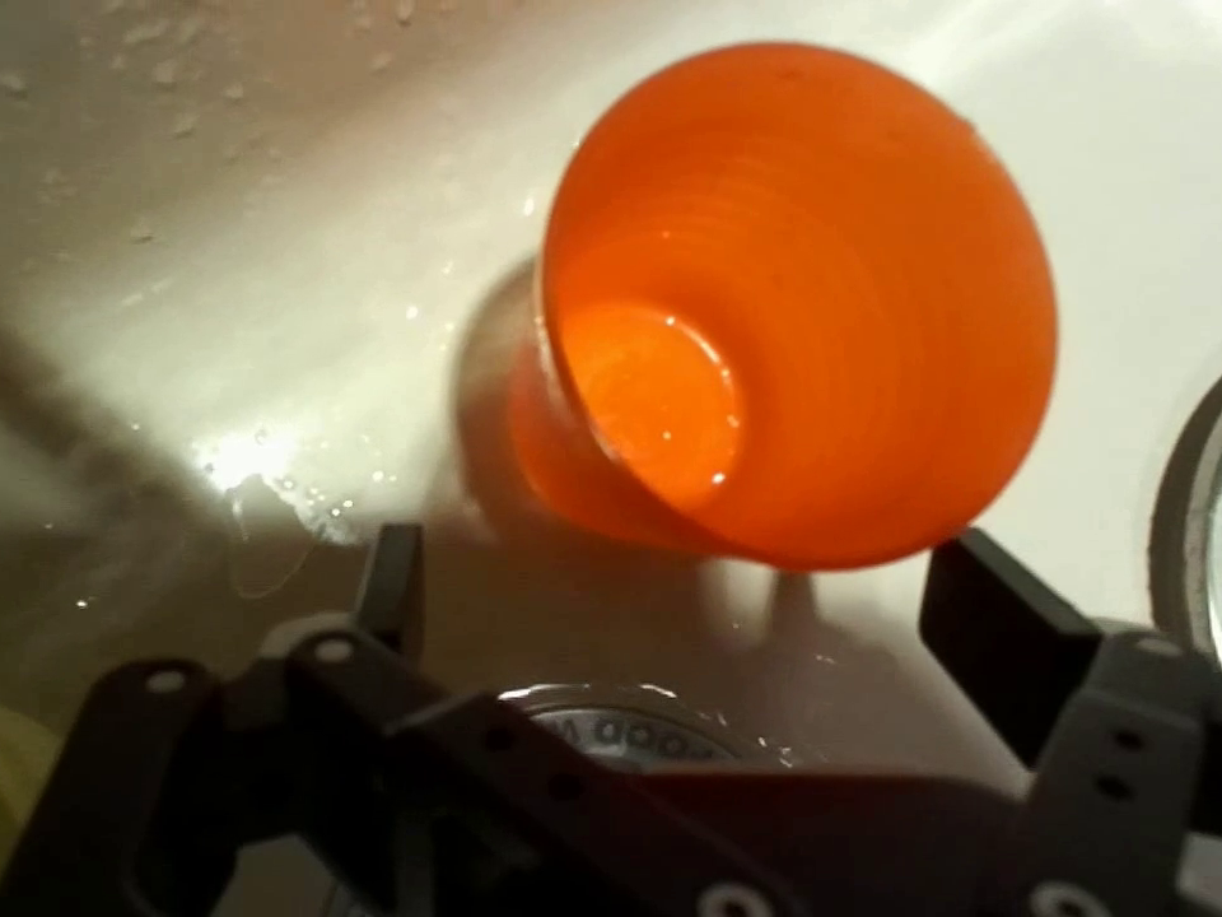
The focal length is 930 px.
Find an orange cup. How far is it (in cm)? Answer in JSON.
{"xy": [820, 317], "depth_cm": 18.0}
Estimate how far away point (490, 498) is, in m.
0.20
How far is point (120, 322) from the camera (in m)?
0.19
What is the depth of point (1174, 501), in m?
0.23
